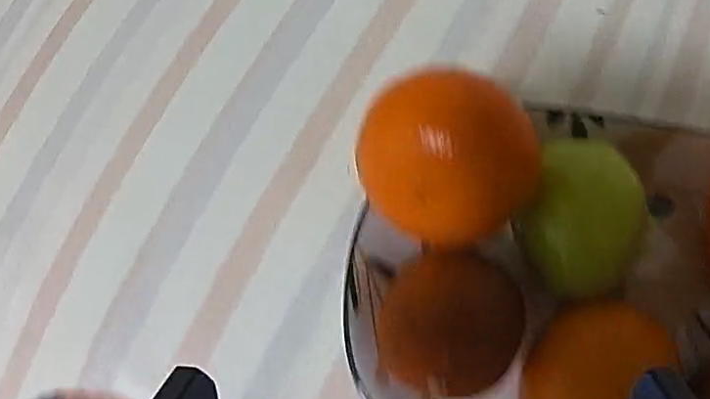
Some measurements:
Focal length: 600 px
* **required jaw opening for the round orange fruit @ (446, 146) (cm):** 6
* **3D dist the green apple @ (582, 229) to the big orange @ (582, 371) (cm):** 5
